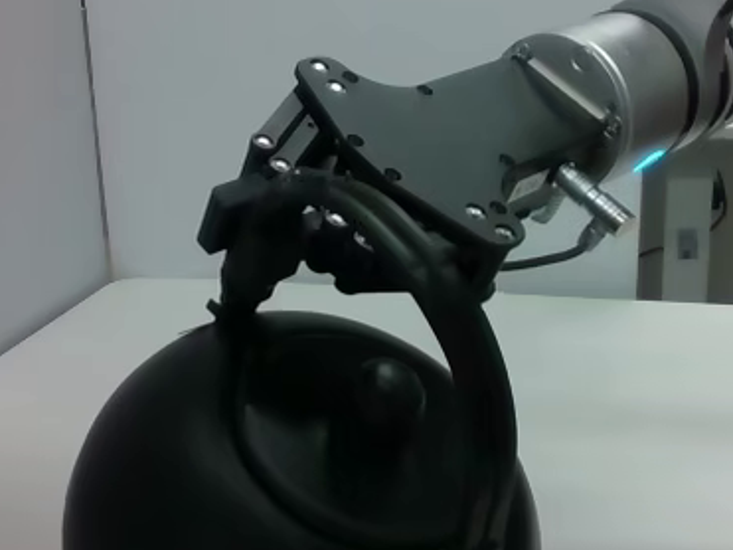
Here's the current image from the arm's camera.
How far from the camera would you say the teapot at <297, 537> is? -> about 26.3 cm
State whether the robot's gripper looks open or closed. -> The gripper looks closed.
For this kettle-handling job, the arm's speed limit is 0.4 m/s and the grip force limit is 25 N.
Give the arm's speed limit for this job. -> 0.4 m/s
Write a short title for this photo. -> Robot arm at a black kettle
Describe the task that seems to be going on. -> The robot arm seems to be grasping or moving a black kettle by its handle.
